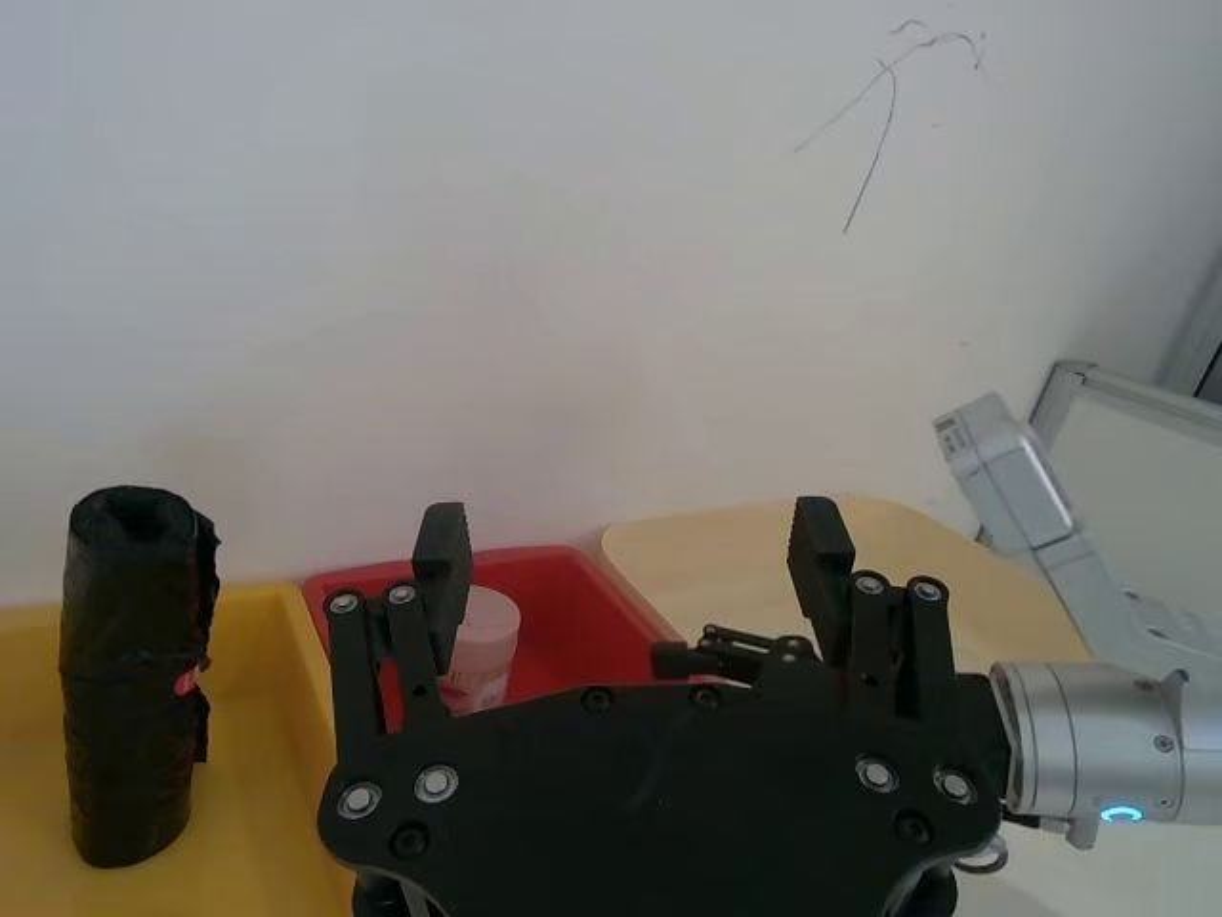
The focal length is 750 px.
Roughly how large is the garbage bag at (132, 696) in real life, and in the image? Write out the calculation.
Physical span ≈ 15.9 cm
Edge pixels: (121, 864), (147, 488)
Span in the image = √((147 - 121)² + (864 - 488)²) = 377 px
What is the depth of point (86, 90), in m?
0.280
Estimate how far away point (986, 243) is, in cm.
68.9
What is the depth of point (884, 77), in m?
0.537
